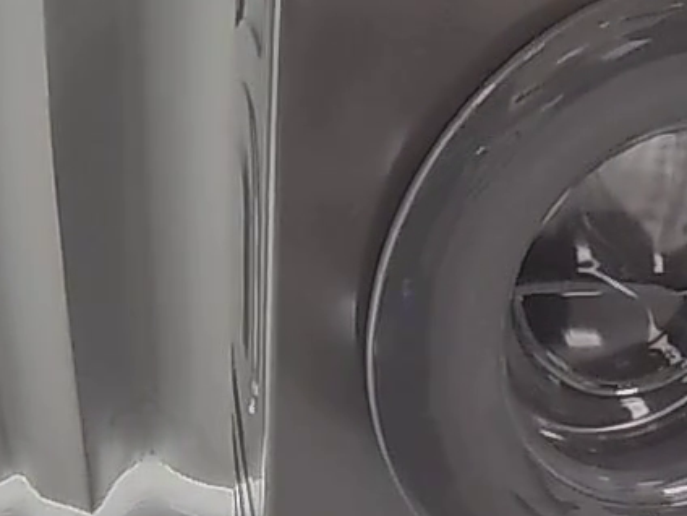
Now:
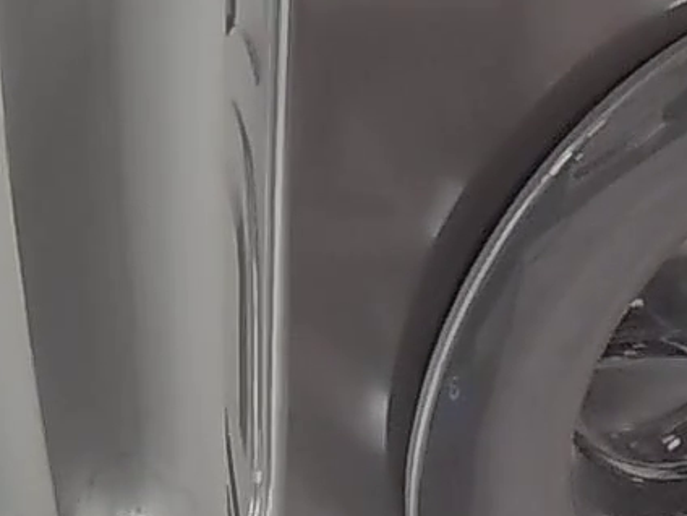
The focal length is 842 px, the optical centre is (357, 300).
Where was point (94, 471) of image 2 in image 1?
[117, 414]
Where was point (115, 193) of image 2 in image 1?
[138, 163]
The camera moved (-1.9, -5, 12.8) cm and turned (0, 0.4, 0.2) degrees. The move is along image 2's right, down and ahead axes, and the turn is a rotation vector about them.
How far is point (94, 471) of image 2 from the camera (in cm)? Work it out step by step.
Same point in image 1: (117, 414)
Lens distortion: too large to triangulate
Depth ≈ 89.5 cm
